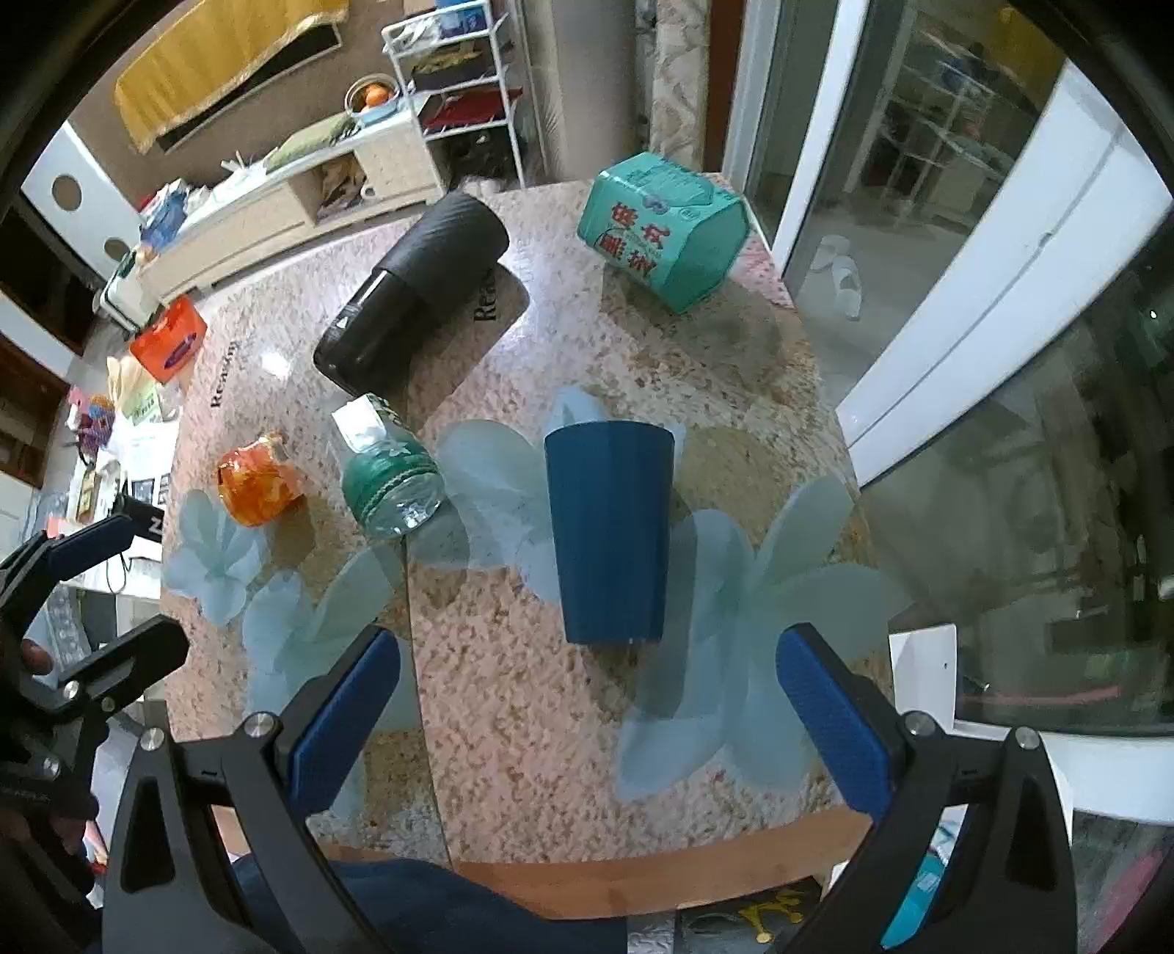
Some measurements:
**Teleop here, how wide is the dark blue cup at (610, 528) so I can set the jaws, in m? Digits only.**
0.059

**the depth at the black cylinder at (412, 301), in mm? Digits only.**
266

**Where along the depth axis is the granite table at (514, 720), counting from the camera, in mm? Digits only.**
248

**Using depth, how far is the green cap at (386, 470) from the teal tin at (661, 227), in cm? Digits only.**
21.5

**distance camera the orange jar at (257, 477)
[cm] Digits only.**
24.5

